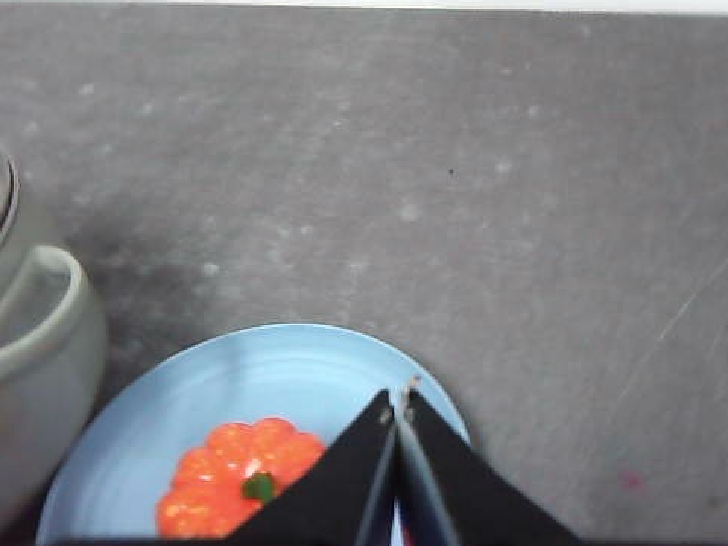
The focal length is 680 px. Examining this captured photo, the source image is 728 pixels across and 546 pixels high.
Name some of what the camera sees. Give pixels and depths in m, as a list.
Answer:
- plate [129,467]: 0.356 m
- pumpkin [237,479]: 0.290 m

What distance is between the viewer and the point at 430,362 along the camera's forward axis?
0.394m

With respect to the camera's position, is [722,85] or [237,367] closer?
[237,367]

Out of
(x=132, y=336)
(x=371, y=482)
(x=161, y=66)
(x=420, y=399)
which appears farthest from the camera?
(x=161, y=66)

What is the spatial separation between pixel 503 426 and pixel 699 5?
526 millimetres

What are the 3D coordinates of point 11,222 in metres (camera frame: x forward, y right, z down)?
(0.307, -0.152, -0.022)

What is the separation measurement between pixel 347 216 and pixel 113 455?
224 millimetres

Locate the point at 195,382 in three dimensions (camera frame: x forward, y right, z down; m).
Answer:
(0.384, -0.093, 0.061)

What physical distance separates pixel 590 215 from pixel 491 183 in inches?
3.03

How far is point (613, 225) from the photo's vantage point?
0.460m

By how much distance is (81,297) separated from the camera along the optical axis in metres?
0.292

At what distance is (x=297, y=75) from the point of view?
0.651 meters

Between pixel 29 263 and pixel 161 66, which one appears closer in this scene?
pixel 29 263

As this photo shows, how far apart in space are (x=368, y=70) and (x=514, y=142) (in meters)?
0.178

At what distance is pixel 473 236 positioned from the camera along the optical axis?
46.7 cm

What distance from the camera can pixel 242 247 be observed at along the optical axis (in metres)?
0.482

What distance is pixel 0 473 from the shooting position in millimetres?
304

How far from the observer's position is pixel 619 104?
567 mm
